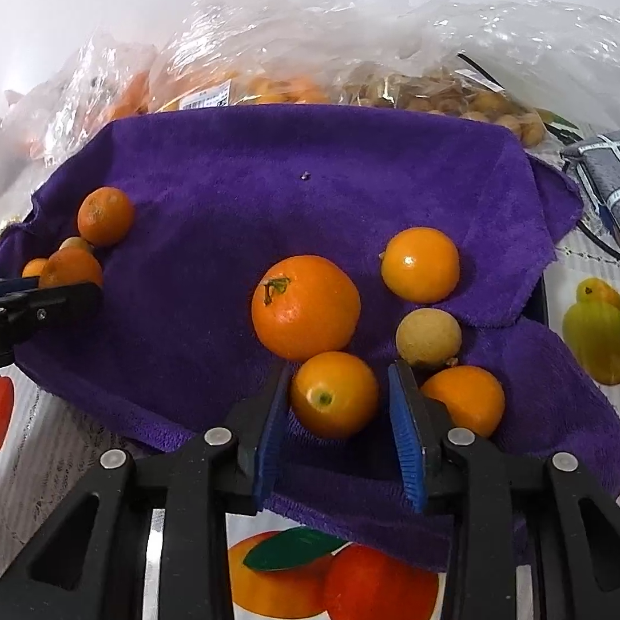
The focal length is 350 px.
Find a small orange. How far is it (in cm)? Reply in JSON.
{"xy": [333, 395], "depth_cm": 10.2}
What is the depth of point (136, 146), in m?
0.244
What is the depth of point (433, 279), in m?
0.139
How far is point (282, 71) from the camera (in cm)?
25.0
